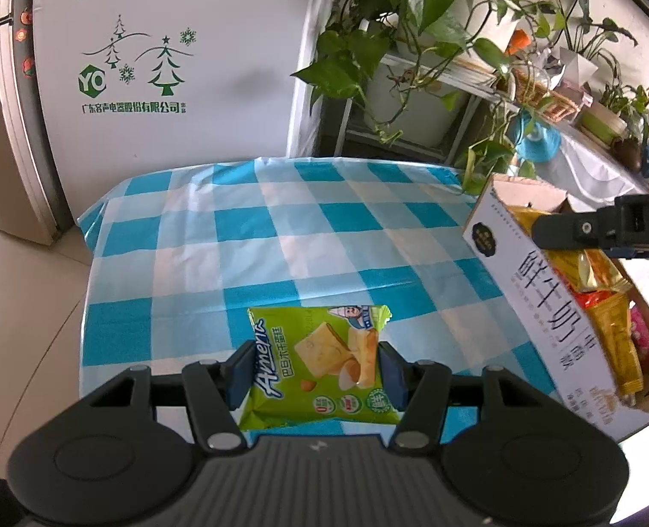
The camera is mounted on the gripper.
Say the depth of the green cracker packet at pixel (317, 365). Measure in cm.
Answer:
13.4 centimeters
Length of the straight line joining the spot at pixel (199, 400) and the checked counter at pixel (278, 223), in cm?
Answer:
24.2 centimeters
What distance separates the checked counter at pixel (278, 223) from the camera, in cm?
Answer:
30.3 centimeters
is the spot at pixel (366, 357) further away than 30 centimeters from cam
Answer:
no
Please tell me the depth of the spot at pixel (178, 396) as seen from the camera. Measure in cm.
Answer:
8.4 centimeters
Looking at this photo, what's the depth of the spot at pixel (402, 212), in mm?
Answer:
362 millimeters
